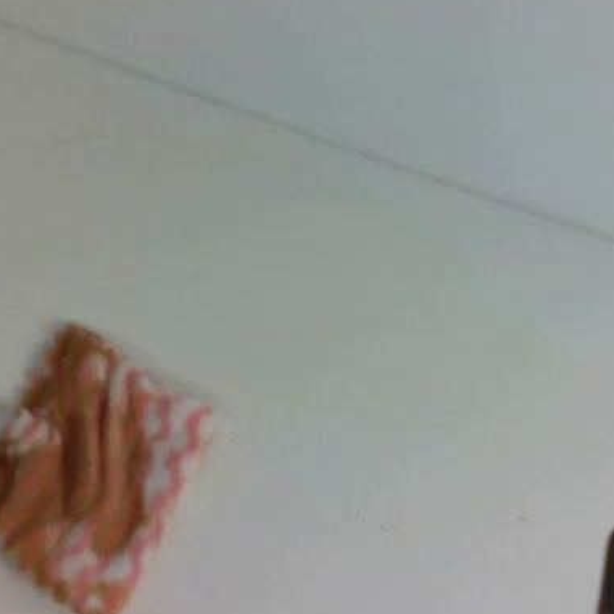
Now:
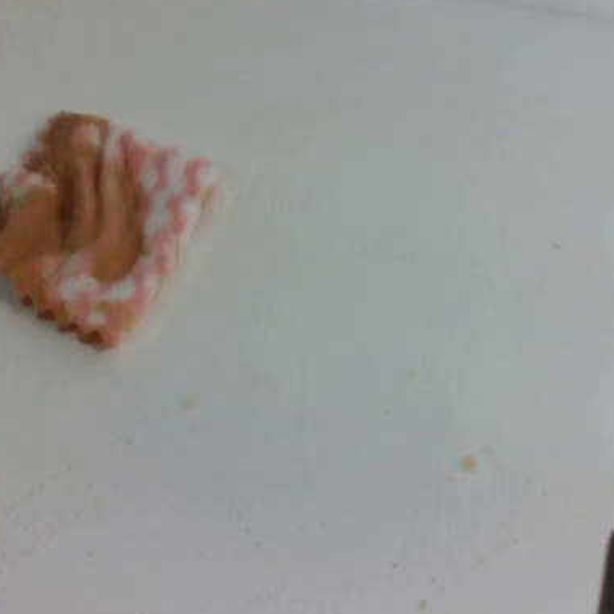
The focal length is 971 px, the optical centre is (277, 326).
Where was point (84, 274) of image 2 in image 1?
[85, 551]
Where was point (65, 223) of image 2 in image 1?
[68, 478]
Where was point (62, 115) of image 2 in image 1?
[69, 331]
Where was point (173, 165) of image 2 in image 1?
[176, 413]
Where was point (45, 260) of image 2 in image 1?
[48, 531]
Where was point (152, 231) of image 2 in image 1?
[151, 494]
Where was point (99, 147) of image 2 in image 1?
[105, 386]
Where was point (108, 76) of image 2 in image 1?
[117, 273]
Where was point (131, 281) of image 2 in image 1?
[128, 557]
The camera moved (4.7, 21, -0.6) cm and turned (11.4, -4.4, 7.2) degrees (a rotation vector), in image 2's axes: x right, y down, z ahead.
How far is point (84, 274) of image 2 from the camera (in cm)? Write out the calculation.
Same point in image 1: (85, 551)
Lens distortion: small
With the camera's turn undone = (85, 551) rotated by (-11.4, 4.4, -7.2) degrees = (195, 783)
Shift in y = 783 − 274 = 509 px
Pixels from centre = 783 − 326 = 457 px
Depth = (focal length × move down − pixels from centre × move ahead) / shift = (971 × 21 − 457 × (-0.6)) / 509 = (20391 − (-274.2)) / 509 = 20665.2 / 509 = 40.6 cm
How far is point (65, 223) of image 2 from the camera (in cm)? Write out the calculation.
Same point in image 1: (68, 478)
Lens distortion: small
With the camera's turn undone = (68, 478) rotated by (-11.4, 4.4, -7.2) degrees = (170, 703)
Shift in y = 703 − 223 = 480 px
Pixels from centre = 703 − 326 = 377 px
Depth = (focal length × move down − pixels from centre × move ahead) / shift = (971 × 21 − 377 × (-0.6)) / 480 = (20391 − (-226.2)) / 480 = 20617.2 / 480 = 43.0 cm
